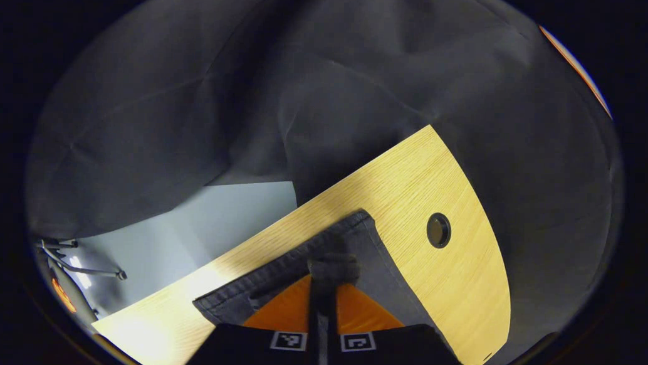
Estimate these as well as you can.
How far back from the surface at (383, 332) is the surface at (303, 283) along the optical axis (cm)? No need to be exact. Spell it out.
Answer:
seven centimetres
what depth is the surface at (215, 214) at
I need it in cm. No need to be exact. Spell it out.
Answer:
eighty-eight centimetres
How far is it from the surface at (334, 308) over to the surface at (215, 214) (cm)? No need to be exact. Spell it out.
Answer:
ninety-six centimetres
